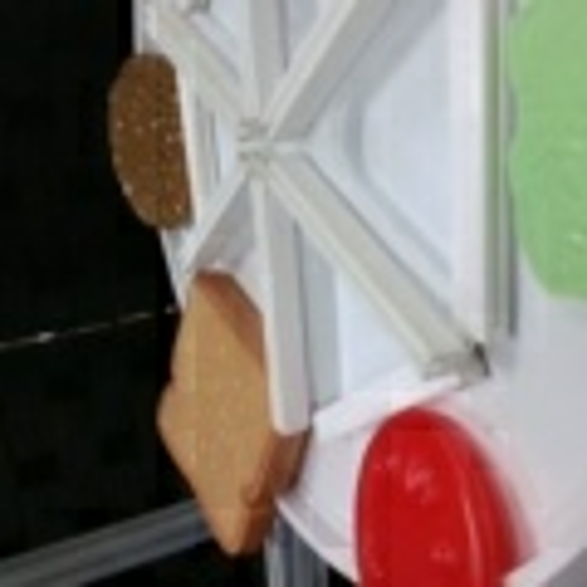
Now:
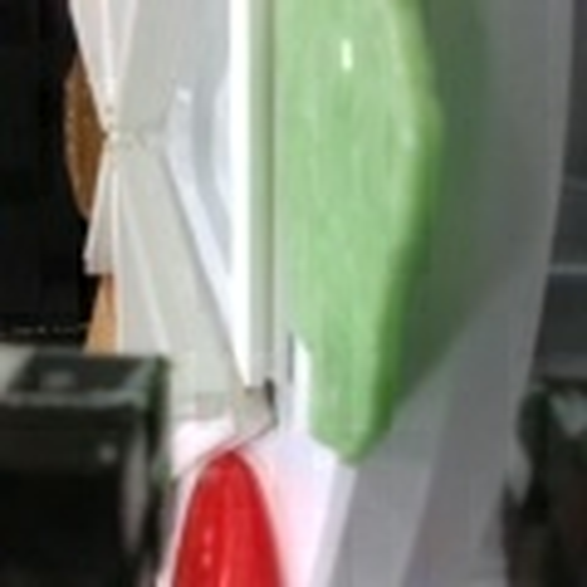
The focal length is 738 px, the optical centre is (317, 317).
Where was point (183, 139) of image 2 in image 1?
[333, 142]
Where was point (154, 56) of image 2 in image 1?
[323, 73]
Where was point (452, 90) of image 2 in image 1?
out of view
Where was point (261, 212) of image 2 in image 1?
[490, 198]
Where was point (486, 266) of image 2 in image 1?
out of view
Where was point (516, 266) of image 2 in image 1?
out of view
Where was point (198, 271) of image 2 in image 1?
[389, 255]
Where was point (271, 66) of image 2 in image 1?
[495, 78]
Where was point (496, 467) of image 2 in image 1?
out of view
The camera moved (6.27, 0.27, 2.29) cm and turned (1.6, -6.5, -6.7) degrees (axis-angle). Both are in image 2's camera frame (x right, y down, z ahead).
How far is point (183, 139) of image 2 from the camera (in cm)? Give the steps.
Match in image 1: (333, 142)
Lens distortion: small
With the camera's turn undone = (333, 142) rotated by (-1.6, 6.5, 6.7) degrees = (436, 170)
Shift in x = 436 - 183 = 253 px
Pixels from centre = 436 - 317 = 119 px
Depth = (focal length × move right - pixels from centre × move ahead) / shift = (738 × 6.27 - 119 × 2.29) / 253 = (4627.26 - 272.51) / 253 = 4354.75 / 253 = 17.2 cm
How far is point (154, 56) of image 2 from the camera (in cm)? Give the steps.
Match in image 1: (323, 73)
Lens distortion: small
With the camera's turn undone = (323, 73) rotated by (-1.6, 6.5, 6.7) degrees = (434, 101)
Shift in x = 434 - 154 = 280 px
Pixels from centre = 434 - 317 = 117 px
Depth = (focal length × move right - pixels from centre × move ahead) / shift = (738 × 6.27 - 117 × 2.29) / 280 = (4627.26 - 267.93) / 280 = 4359.33 / 280 = 15.6 cm
